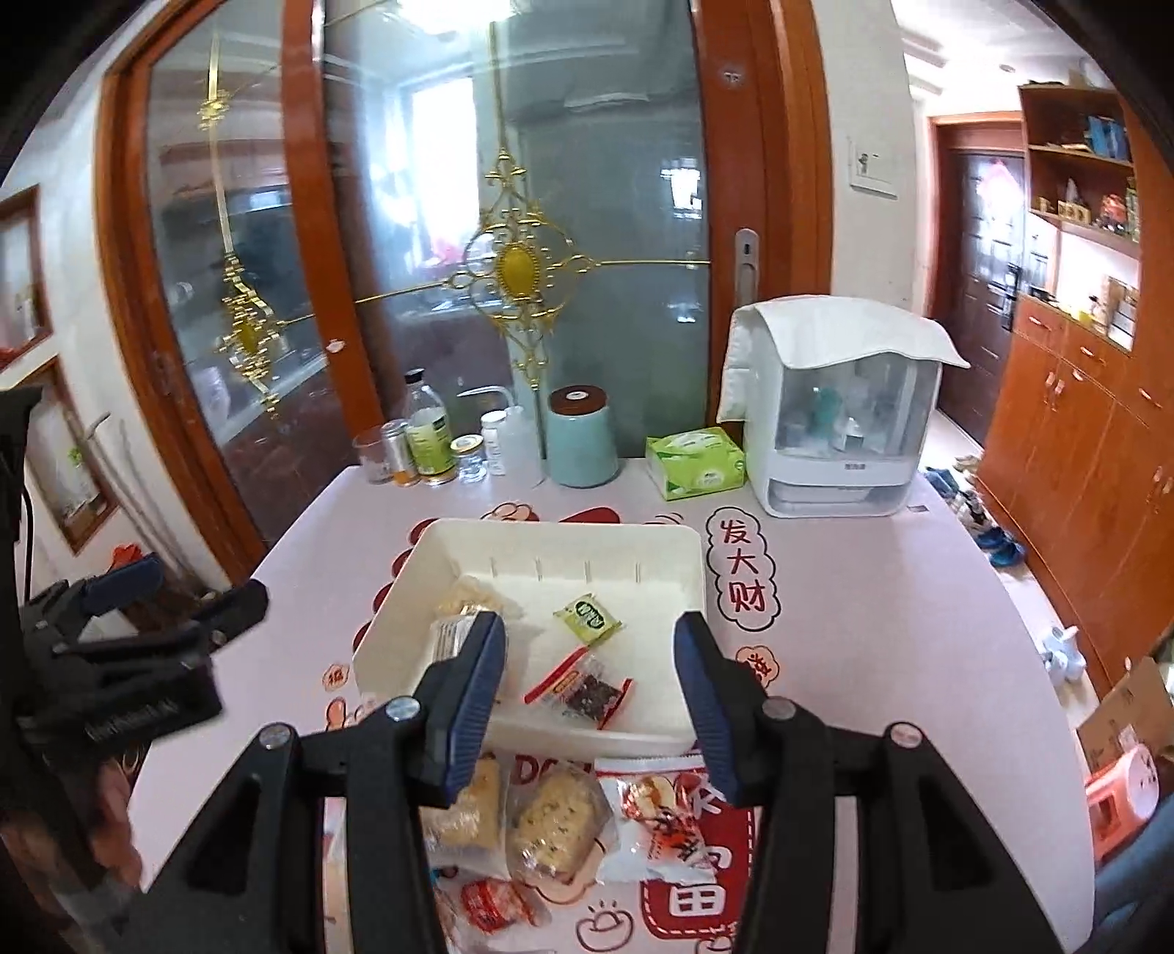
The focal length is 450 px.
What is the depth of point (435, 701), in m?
0.078
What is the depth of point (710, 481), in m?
0.642
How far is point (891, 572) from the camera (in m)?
0.490
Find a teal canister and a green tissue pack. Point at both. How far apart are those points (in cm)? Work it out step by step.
Teal canister: at (580, 442), depth: about 65.3 cm
Green tissue pack: at (695, 461), depth: about 63.1 cm
Difference across the image: about 16.7 cm
Depth difference = 65.3 - 63.1 = 2.2 cm
Distance = sqrt(difference across the image^2 + depth difference^2) = sqrt(16.7^2 + 2.2^2) = 16.8 cm
